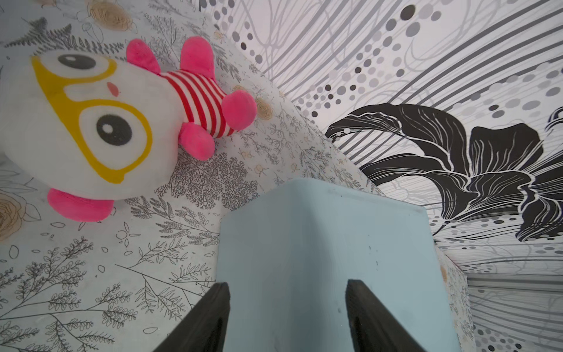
How much reach is still needed along the approach axis to get level with the plush toy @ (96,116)? Answer in a sentence.
In the gripper's forward direction, the gap from the tips to the plush toy measures 84 millimeters.
side-to-side offset of the plush toy from fingertips
Answer in a sentence.
The arm's lateral step to align the jaws with the plush toy is 136 millimeters to the left.
Tell me whether the plush toy is above or below the gripper axis in the wrist view, and how far. Answer in a sentence.
Looking through the wrist camera, the vertical separation between the gripper's forward line and the plush toy is 60 millimeters up.
